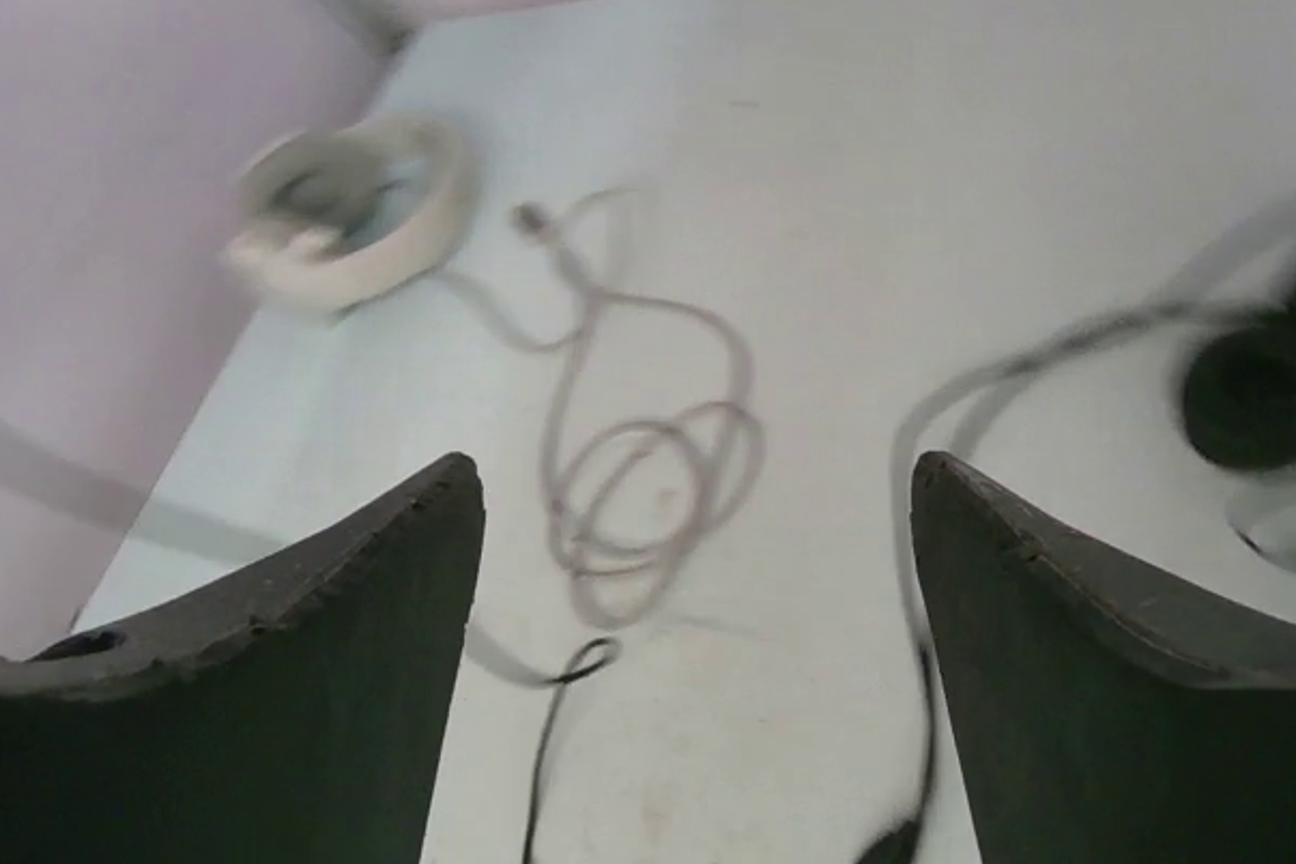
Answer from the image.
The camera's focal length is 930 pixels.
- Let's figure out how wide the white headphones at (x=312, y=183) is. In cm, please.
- 19.7 centimeters or so.
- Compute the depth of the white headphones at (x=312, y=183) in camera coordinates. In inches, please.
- Depth: 30.9 inches.
